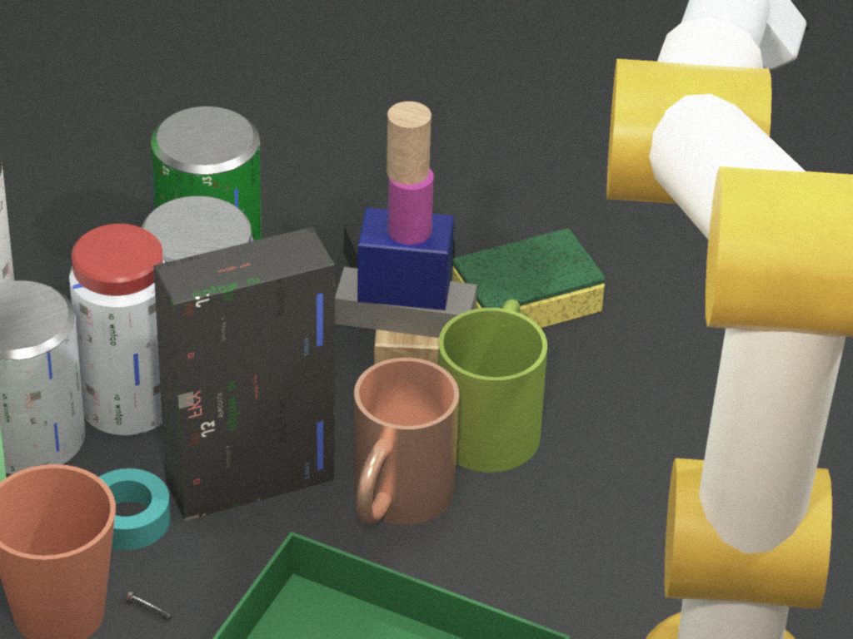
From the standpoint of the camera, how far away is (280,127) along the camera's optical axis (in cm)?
197.6

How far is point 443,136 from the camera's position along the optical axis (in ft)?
6.471

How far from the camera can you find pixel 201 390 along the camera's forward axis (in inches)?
62.88

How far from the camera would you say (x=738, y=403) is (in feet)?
4.387

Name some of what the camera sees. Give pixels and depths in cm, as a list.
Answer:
- box (246, 371): 160.2 cm
- cylinder (408, 142): 167.2 cm

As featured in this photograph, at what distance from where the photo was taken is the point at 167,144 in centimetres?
177.8

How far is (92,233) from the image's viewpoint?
166.2 cm

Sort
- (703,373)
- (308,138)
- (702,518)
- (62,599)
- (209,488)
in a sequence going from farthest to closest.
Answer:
(308,138), (703,373), (209,488), (62,599), (702,518)

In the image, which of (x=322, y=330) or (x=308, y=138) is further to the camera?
(x=308, y=138)

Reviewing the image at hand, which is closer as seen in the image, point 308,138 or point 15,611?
point 15,611

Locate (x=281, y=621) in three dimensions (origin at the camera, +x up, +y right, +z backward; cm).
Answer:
(-18.5, -8.8, -160.1)

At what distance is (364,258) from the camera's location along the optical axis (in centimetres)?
172.8

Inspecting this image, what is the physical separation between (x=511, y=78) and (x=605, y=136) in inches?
3.88

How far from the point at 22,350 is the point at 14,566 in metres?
0.156

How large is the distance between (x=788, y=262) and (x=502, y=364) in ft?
1.676

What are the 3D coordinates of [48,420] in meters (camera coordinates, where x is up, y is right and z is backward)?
(-0.064, -0.240, -1.662)

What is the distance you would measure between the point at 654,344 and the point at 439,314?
158mm

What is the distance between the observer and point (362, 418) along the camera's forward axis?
162.6cm
